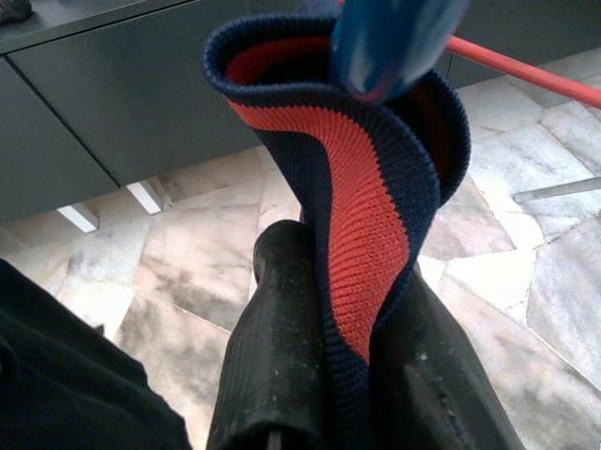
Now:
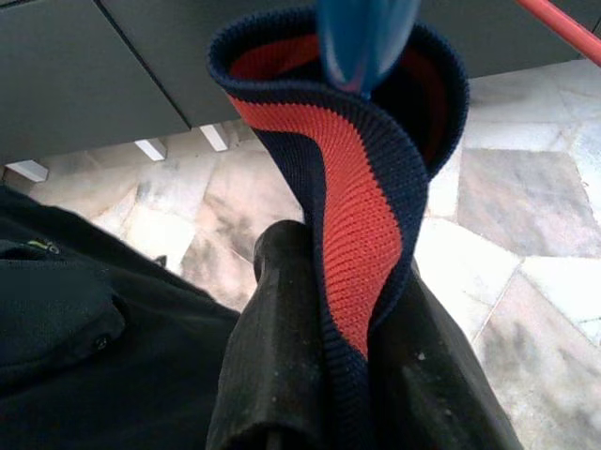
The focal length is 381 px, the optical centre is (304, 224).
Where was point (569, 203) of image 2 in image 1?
[473, 210]
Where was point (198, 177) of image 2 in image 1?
[133, 241]
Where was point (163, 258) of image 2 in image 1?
[101, 327]
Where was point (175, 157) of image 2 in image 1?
[107, 225]
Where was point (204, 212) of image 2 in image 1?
[141, 273]
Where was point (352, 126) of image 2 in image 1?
moved
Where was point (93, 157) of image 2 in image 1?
[18, 239]
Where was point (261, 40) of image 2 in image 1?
on the gripper
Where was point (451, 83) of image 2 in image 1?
on the gripper
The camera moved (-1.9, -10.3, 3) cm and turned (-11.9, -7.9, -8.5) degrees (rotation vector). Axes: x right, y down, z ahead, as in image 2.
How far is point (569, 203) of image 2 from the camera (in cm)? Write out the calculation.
Match in image 1: (473, 210)
Lens distortion: small
Without the rotation = (473, 210) rotated by (11.9, 7.9, 8.5) degrees = (552, 157)
Shift in y = 157 - 203 = -46 px
Pixels from centre = 157 - 224 = -67 px
Depth = (focal length * move down - pixels from centre * move ahead) / shift = (381 * (-10.3) - (-67) * 3) / (-46) = (-3924.3 - (-201)) / (-46) = -3723.3 / (-46) = 80.9 cm
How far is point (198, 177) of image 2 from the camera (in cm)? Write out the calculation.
Match in image 1: (133, 241)
Lens distortion: small
Without the rotation = (133, 241) rotated by (11.9, 7.9, 8.5) degrees = (195, 142)
Shift in y = 142 - 177 = -35 px
Pixels from centre = 142 - 224 = -82 px
Depth = (focal length * move down - pixels from centre * move ahead) / shift = (381 * (-10.3) - (-82) * 3) / (-35) = (-3924.3 - (-246)) / (-35) = -3678.3 / (-35) = 105.1 cm
